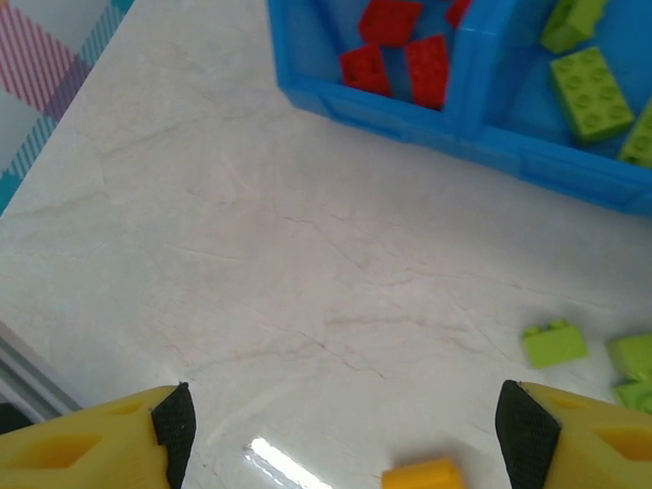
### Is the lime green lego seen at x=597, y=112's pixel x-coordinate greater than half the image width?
Yes

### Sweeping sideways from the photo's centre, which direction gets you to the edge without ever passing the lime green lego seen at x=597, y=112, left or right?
Left

